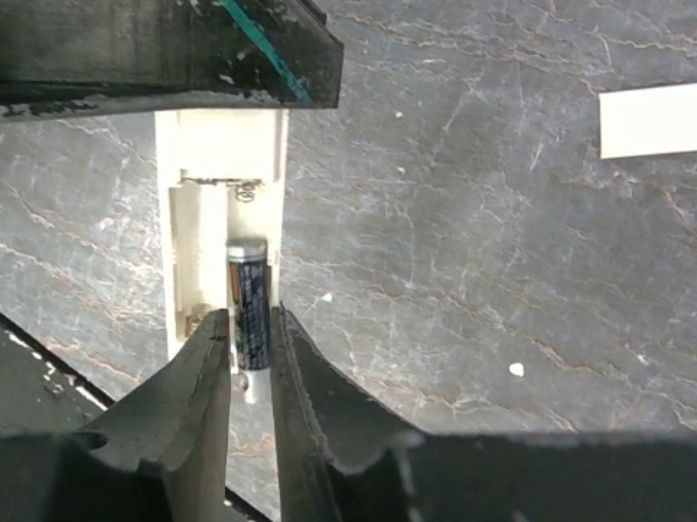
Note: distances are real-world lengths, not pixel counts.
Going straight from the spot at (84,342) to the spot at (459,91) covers 0.24 m.
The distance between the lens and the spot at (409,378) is 0.33 m.
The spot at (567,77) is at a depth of 0.29 m.
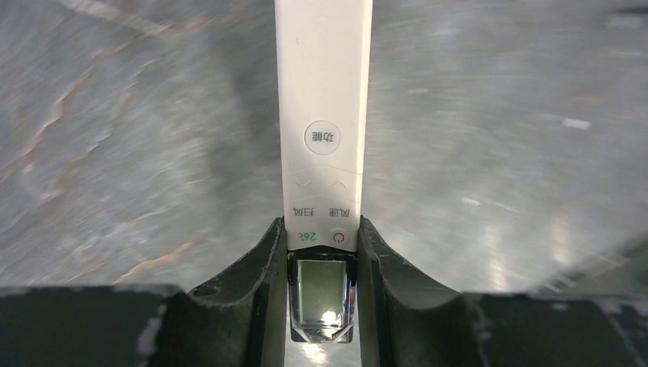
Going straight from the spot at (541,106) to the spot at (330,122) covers 0.20 m.
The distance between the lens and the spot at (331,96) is 0.11 m.
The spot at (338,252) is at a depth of 0.13 m.
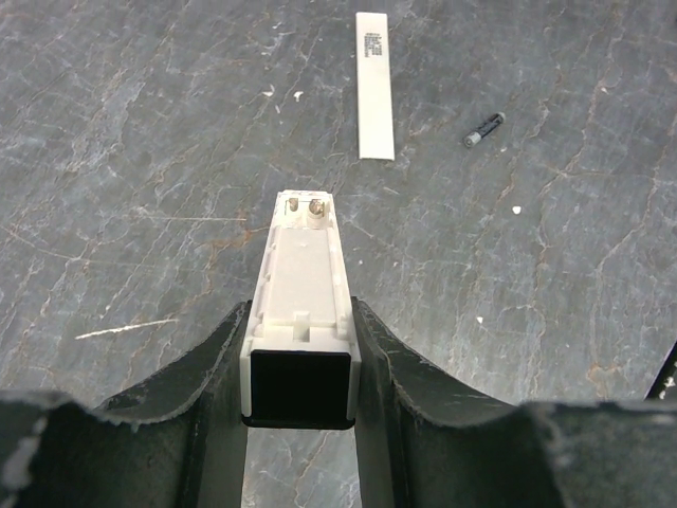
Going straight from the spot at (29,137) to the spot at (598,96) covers 0.49 m.
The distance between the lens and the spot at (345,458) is 0.30 m.
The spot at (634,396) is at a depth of 0.34 m.
